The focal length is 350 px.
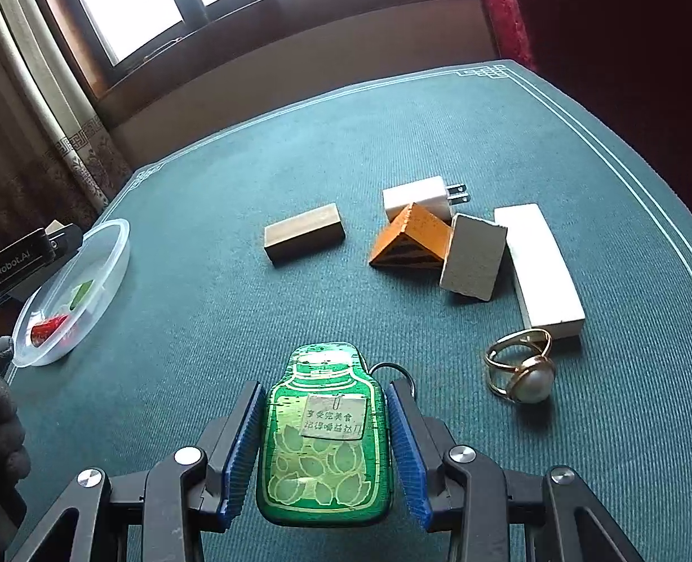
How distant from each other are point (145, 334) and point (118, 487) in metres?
0.216

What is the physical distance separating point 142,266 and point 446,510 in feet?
1.204

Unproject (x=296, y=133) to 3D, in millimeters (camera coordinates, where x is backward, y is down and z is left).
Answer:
(-433, -198, 65)

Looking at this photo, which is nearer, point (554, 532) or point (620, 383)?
point (554, 532)

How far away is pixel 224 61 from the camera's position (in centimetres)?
67.0

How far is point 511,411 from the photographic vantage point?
134 millimetres

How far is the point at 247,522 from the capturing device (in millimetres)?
131

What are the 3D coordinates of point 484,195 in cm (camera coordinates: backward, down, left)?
(-23.7, -6.3, -10.2)

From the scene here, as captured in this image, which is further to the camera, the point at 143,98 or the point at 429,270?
the point at 143,98

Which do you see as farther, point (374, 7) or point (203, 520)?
point (374, 7)

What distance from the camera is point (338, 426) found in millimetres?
100

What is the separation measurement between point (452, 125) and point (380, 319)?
24.8 cm

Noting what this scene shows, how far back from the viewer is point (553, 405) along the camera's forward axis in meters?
0.129

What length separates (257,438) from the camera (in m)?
0.100

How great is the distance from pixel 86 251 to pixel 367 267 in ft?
1.366

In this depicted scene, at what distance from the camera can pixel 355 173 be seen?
30.9cm

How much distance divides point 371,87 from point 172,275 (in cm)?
40.9

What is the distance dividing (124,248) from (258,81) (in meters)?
0.582

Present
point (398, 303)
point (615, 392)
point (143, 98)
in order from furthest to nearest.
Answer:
point (143, 98), point (398, 303), point (615, 392)

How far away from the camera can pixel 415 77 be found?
0.474 m

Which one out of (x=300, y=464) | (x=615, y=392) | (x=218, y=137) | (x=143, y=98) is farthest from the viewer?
(x=143, y=98)

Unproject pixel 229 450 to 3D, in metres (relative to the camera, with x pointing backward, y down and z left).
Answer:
(-0.076, 0.043, 0.029)

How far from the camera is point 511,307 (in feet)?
0.556
